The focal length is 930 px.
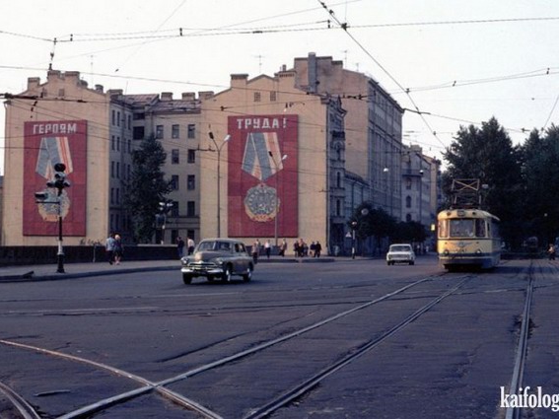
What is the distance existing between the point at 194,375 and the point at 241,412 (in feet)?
8.32

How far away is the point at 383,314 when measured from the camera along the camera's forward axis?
20195 millimetres

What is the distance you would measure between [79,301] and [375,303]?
26.1ft

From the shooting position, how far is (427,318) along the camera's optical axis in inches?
737

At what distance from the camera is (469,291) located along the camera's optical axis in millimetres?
28541

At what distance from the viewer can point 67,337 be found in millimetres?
15419

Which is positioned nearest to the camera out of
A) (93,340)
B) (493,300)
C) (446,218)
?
(93,340)

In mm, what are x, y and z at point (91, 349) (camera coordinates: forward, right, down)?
(13698, -2786, 2072)

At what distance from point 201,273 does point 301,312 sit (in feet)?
40.8

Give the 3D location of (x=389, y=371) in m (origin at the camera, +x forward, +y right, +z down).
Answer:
(11.25, 1.34, 1.97)

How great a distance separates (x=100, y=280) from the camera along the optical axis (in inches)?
1452

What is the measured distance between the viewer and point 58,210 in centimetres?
3728

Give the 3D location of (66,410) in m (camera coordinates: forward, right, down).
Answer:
(8.74, -2.01, 1.90)

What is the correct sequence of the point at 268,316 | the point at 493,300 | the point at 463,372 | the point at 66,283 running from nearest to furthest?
the point at 463,372
the point at 268,316
the point at 493,300
the point at 66,283

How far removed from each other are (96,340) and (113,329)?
1.83 m

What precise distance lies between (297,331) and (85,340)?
12.0 ft

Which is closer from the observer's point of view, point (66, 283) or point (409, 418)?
point (409, 418)

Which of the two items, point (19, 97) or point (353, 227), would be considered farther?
point (353, 227)

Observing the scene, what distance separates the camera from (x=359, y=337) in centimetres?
1525

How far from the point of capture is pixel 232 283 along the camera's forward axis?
34694mm

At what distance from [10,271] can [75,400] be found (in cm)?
3242

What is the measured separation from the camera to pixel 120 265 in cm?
4934

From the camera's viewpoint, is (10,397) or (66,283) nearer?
(10,397)
